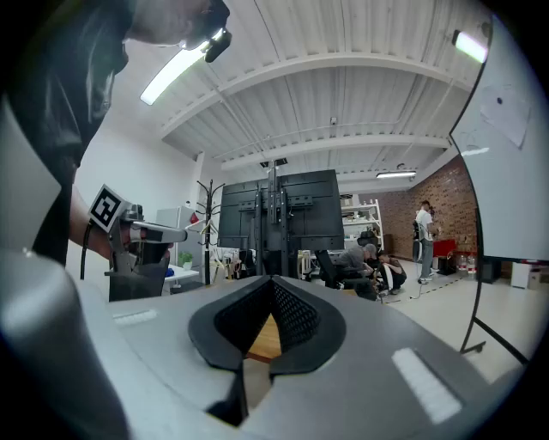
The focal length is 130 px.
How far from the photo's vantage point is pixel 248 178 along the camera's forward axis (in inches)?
141.03

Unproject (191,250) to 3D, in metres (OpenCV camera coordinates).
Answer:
(-1.094, 0.446, 1.509)

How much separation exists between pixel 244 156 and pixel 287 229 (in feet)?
7.987

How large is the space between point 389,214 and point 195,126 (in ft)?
18.272

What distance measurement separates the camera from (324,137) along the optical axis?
2.153m

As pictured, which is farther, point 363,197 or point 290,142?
point 363,197

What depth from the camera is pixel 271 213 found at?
1029mm

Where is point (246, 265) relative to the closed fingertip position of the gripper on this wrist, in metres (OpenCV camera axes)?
(-0.597, 1.011, 2.553)

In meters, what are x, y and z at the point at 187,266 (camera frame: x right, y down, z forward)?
(-0.877, 0.504, 1.111)

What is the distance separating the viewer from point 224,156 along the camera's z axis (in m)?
2.747

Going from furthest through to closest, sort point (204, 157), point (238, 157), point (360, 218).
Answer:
point (360, 218), point (238, 157), point (204, 157)

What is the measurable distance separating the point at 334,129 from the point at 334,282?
239.2cm

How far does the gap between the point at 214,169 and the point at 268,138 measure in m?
1.439

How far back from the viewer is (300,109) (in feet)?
5.196

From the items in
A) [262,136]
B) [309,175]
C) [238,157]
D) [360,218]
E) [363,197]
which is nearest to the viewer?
[309,175]

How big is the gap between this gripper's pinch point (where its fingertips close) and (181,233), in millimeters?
205

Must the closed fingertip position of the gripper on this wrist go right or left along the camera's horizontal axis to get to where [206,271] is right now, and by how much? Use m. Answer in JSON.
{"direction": "left", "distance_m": 0.675}

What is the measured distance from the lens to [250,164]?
8.906 feet

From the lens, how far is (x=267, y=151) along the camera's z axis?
2.537 meters

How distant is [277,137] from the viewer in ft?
7.077

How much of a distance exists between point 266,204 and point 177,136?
247.2 cm

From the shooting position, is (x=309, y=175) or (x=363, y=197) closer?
(x=309, y=175)

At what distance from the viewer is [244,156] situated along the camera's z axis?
272.7cm

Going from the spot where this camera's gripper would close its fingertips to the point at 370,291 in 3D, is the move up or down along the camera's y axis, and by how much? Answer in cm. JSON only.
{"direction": "down", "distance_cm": 74.9}

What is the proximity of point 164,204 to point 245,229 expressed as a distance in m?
1.776

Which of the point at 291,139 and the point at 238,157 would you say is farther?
the point at 238,157

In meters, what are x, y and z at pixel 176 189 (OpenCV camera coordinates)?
(-1.846, -0.512, 2.062)
